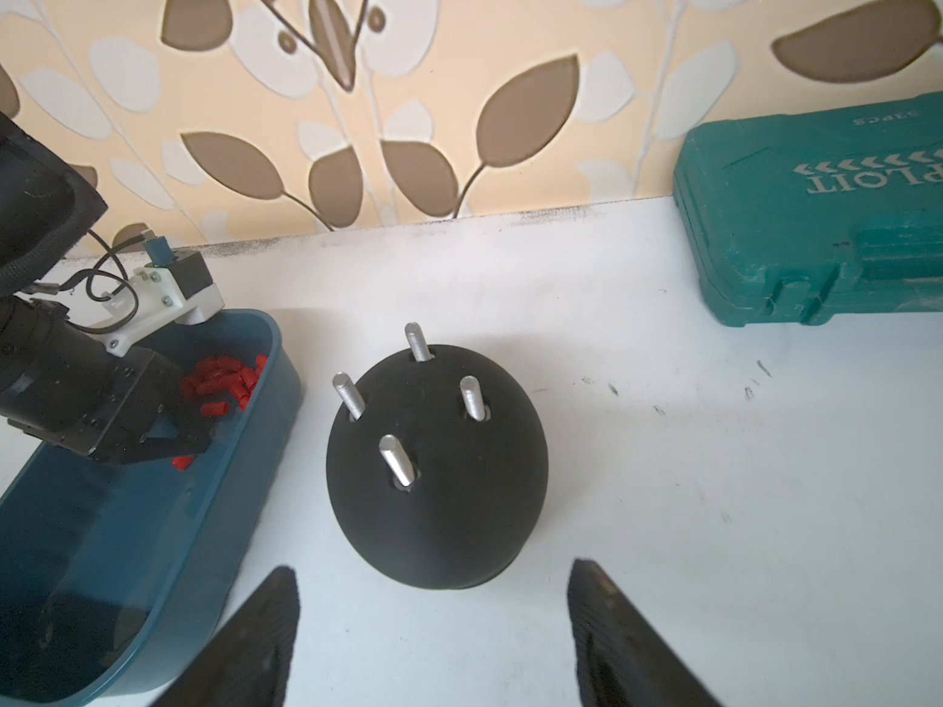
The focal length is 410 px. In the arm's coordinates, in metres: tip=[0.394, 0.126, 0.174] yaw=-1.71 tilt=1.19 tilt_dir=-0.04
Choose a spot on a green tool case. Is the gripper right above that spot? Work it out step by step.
Green tool case: pixel (841, 211)
Going straight down, the gripper lands at: (499, 675)
Offset right in the picture ≈ 0.260 m
Offset up in the picture ≈ 0.229 m
Picture right, in the arm's axes = (cos(yaw), sin(yaw)) = (cos(-1.71), sin(-1.71)) = (-0.139, -0.990)
Picture up, in the arm's axes = (-sin(yaw), cos(yaw)) = (0.990, -0.139)
Move = offset right × picture right + offset up × picture up = 0.260 × (-0.139, -0.990) + 0.229 × (0.990, -0.139) = (0.191, -0.289) m
Target = tip + move = (0.394, 0.126) + (0.191, -0.289) = (0.585, -0.163) m
Length of the move = √(0.191² + (-0.289)²) = 0.346 m
Lined up (within 0.02 m)? 0.346 ≥ 0.02, so no
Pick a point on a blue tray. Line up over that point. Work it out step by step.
Blue tray: pixel (75, 609)
Going straight down, the gripper lands at: (499, 675)
Offset right in the picture ≈ -0.293 m
Offset up in the picture ≈ 0.037 m
Picture right, in the arm's axes = (cos(yaw), sin(yaw)) = (cos(-1.71), sin(-1.71)) = (-0.139, -0.990)
Picture up, in the arm's axes = (-sin(yaw), cos(yaw)) = (0.990, -0.139)
Move = offset right × picture right + offset up × picture up = -0.293 × (-0.139, -0.990) + 0.037 × (0.990, -0.139) = (0.077, 0.285) m
Target = tip + move = (0.394, 0.126) + (0.077, 0.285) = (0.471, 0.411) m
Length of the move = √(0.077² + 0.285²) = 0.295 m
Lined up to begin with (within 0.02 m)? 0.295 ≥ 0.02, so no
